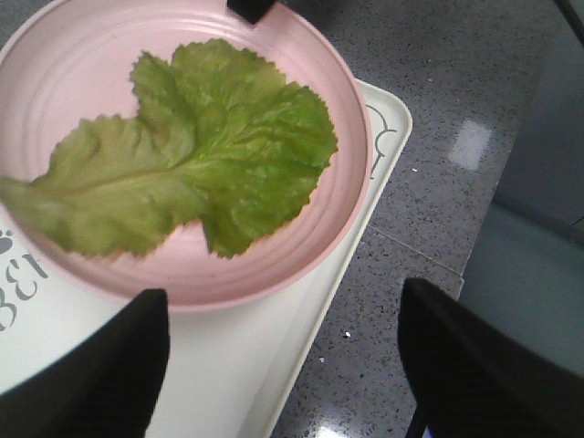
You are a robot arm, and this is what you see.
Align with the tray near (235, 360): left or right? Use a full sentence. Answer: To grasp the tray near (235, 360), the jaws have to slide left.
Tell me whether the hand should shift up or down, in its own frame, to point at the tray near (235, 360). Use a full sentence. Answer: For pointing at the tray near (235, 360), the required vertical shift in the end effector's frame is down.
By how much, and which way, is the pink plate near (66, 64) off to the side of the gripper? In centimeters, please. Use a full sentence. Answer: The sideways correction needed to align the end effector with the pink plate near (66, 64) is 12.6 cm left.
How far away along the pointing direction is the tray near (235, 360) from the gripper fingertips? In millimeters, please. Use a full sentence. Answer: The forward offset of the tray near (235, 360) from the gripper's fingertips along the gripper's pointing direction is 134 mm.
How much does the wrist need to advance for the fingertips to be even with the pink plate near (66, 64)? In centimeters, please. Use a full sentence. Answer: Projected onto the approach axis, the distance from the fingertips to the pink plate near (66, 64) comes to 18.7 cm.
